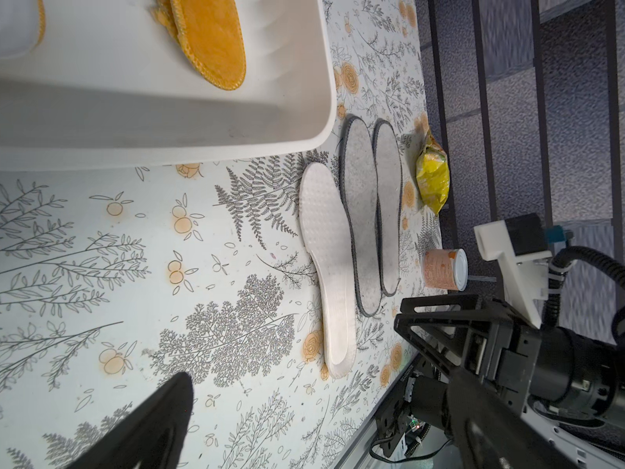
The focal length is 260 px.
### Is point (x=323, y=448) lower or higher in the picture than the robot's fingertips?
lower

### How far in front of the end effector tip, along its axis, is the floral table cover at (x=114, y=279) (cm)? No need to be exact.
8

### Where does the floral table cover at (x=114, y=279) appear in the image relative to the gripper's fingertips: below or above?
above

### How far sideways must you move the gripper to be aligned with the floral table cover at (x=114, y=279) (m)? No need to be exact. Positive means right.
-0.13

